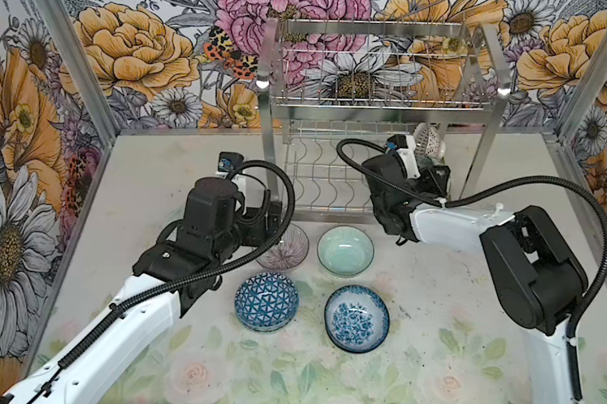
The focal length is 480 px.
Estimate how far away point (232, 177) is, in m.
0.688
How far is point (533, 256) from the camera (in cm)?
62.5
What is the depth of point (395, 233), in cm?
79.4
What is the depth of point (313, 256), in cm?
93.9
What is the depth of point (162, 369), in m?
0.854
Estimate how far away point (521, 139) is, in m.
1.244
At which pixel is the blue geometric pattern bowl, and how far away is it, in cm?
(266, 302), 90.7 cm
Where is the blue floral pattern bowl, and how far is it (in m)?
(356, 320), 0.880 m
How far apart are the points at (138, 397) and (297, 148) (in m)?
0.623
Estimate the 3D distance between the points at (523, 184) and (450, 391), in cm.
42.4
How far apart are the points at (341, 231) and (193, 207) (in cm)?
43.7
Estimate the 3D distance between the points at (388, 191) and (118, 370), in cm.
49.3
